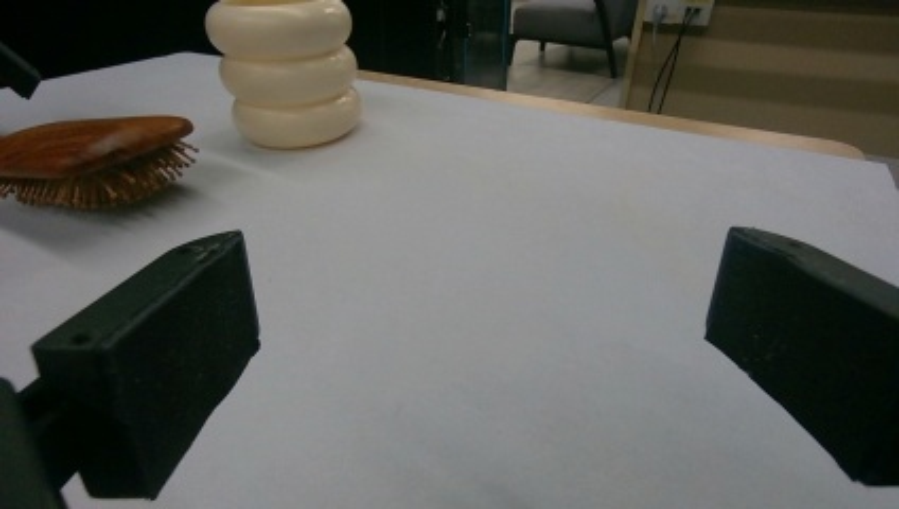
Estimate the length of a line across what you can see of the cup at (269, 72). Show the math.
True span: about 9.8 cm
Edges: (222, 78), (355, 63)
Apparent span = sqrt((355 - 222)^2 + (78 - 63)^2) = 134 px
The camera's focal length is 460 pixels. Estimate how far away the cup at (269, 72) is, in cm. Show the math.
Depth = focal length * true span / apparent span = 460 * 9.8 / 134 = 33.6 cm
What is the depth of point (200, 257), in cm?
7.7
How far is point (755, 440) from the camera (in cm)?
14.8
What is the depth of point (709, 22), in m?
1.269
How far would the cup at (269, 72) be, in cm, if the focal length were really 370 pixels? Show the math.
Depth = focal length * true span / apparent span = 370 * 9.8 / 134 = 27.1 cm
